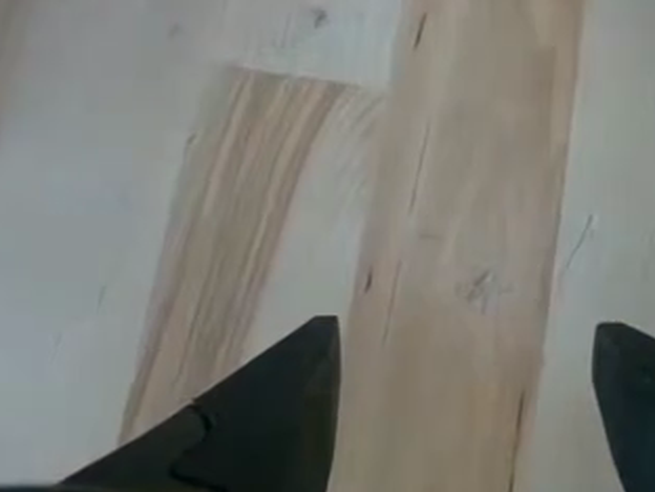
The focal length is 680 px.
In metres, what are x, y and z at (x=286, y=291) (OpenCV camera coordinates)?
(-0.009, 0.011, 0.164)

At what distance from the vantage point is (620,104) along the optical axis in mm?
171

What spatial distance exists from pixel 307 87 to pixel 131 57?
0.147 feet

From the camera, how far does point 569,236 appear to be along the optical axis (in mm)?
165

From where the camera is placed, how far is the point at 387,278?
6.45 inches

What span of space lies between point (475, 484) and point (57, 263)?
10.9cm

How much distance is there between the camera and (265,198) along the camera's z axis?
6.63 inches

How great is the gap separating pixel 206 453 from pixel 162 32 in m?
0.138

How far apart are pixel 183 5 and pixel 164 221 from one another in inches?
2.27

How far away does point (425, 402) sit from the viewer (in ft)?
0.517

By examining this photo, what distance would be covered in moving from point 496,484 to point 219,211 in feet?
0.300

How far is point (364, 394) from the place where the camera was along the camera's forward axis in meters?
0.158

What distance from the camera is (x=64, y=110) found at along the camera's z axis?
0.174 meters

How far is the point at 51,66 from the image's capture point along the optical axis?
0.177 meters

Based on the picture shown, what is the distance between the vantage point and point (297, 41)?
17.7 centimetres

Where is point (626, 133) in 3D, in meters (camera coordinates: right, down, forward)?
(0.079, -0.030, 0.170)

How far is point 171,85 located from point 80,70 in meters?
0.023

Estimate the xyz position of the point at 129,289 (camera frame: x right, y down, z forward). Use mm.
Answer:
(-46, 10, 165)
